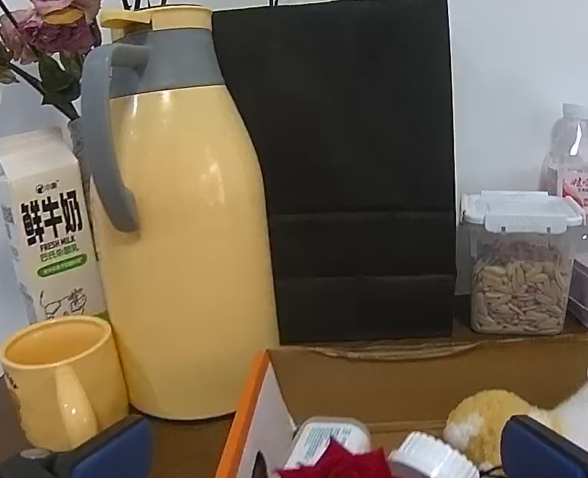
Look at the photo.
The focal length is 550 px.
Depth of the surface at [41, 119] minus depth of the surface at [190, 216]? 24.3 centimeters.
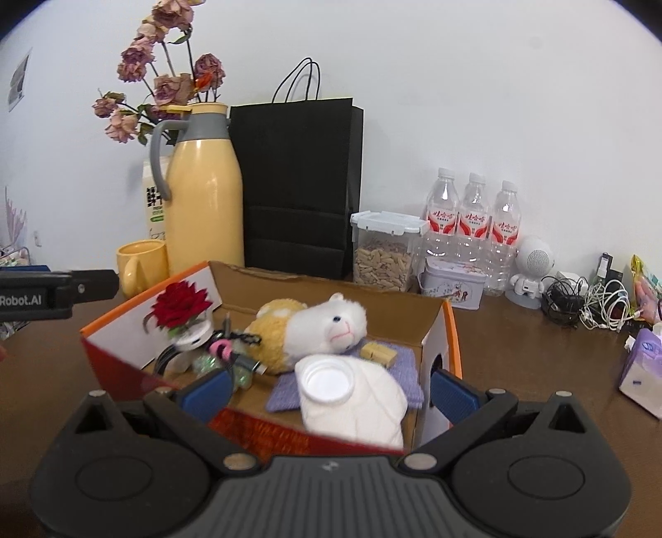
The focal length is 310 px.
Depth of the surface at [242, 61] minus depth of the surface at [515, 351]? 15.0 centimeters.
